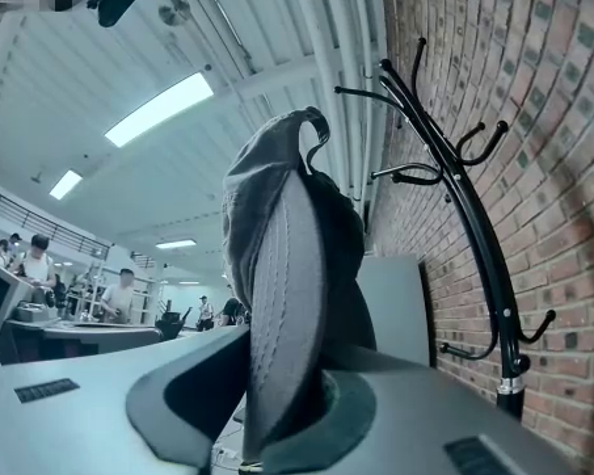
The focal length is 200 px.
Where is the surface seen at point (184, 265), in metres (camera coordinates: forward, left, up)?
(3.997, 2.511, -0.682)

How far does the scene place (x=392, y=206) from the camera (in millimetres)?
1963

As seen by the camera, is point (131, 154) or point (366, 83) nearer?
point (366, 83)

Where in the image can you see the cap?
(290, 213)

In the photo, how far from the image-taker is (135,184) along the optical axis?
7.737 feet

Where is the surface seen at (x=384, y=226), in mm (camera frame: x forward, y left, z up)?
(2426, -1091, 126)

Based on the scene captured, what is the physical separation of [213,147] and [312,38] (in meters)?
1.613

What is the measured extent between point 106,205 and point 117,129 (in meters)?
2.496

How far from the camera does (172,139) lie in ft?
5.979

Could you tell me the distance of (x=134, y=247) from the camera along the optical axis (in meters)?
3.552

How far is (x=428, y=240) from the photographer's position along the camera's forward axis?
123.5 cm

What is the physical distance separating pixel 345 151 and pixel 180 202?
2707 millimetres

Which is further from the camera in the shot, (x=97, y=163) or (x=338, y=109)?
(x=97, y=163)

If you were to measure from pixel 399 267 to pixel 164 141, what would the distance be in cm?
262.4

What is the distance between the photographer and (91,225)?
3.141m

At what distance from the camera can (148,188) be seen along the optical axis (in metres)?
2.509

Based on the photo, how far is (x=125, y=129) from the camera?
3.955ft

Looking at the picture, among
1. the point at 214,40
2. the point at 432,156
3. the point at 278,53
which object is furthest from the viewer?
the point at 278,53
